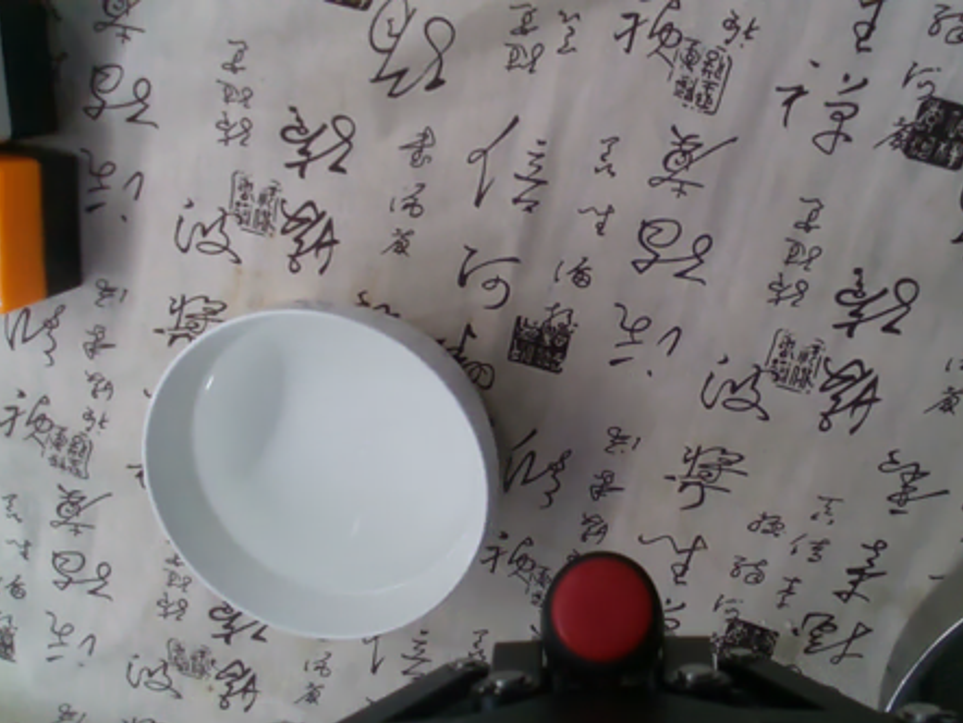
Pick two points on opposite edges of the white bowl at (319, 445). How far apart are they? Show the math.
True size ≈ 18.2 cm
Opposite edges: (320, 310), (320, 636)
Size in pixels = 636 − 310 = 326 px
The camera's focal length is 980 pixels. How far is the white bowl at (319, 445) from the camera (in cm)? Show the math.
Depth = focal length × true size / size in pixels = 980 × 18.2 / 326 = 54.7 cm
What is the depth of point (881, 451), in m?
0.538
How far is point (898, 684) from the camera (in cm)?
49.0
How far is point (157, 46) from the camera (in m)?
0.517
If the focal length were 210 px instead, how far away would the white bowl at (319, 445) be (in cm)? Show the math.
Depth = focal length × true size / size in pixels = 210 × 18.2 / 326 = 11.7 cm
